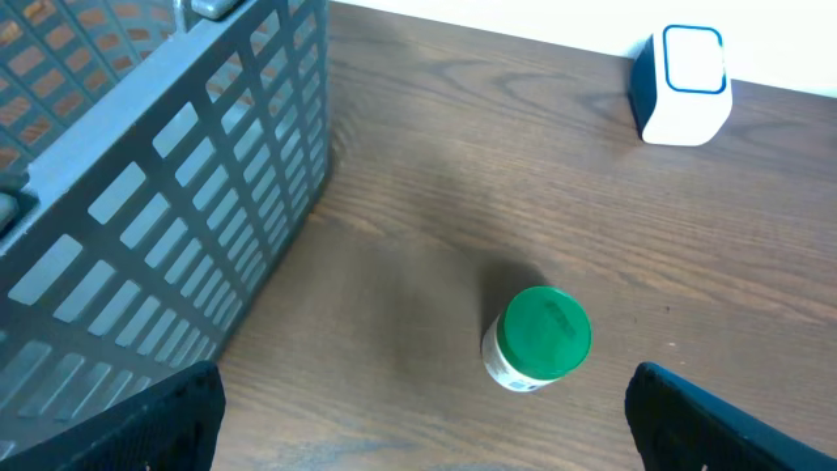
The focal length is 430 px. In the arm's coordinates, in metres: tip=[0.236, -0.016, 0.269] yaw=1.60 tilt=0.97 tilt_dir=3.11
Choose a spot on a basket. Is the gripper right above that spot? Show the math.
Basket: pixel (175, 168)
Where the gripper would land: (387, 447)
Gap right in the picture ≈ -0.105 m
Gap up in the picture ≈ 0.101 m
Picture right, in the arm's axes = (cos(yaw), sin(yaw)) = (cos(1.60), sin(1.60)) = (-0.029, 1.000)
Picture up, in the arm's axes = (-sin(yaw), cos(yaw)) = (-1.000, -0.029)
Move = gap right * picture right + gap up * picture up = -0.105 * (-0.029, 1.000) + 0.101 * (-1.000, -0.029) = (-0.098, -0.108) m
New position = tip + move = (0.236, -0.016) + (-0.098, -0.108) = (0.138, -0.124) m
Length of the move = sqrt((-0.098)^2 + (-0.108)^2) = 0.146 m
Lined up (within 0.02 m)? 0.146 >= 0.02, so no
